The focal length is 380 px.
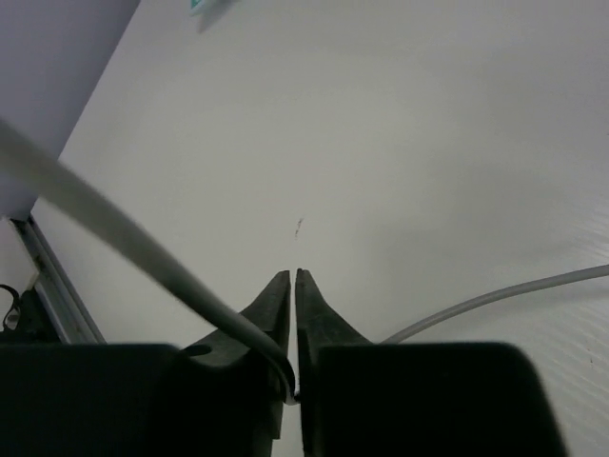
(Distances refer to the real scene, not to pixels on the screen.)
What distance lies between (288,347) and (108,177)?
0.417 m

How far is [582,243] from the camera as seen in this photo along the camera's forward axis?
164mm

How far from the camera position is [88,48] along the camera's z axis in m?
0.538

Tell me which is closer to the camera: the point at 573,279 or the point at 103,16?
the point at 573,279

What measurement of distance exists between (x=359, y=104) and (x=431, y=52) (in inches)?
2.11

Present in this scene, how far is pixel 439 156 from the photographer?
21.2 cm

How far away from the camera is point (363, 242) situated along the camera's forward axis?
0.224 m

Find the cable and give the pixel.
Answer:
(143, 257)

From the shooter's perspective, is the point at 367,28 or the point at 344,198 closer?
the point at 344,198

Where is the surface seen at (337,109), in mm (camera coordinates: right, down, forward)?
(22, -85, 262)

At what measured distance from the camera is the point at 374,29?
0.263 meters

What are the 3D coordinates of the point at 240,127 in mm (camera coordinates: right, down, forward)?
(-56, -87, 316)

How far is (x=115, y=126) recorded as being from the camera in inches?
17.63

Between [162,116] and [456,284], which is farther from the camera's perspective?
[162,116]

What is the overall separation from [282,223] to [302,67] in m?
0.127

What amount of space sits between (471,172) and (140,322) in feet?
0.933

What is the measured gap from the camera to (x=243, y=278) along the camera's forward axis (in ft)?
0.886

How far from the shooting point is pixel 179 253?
1.042 feet
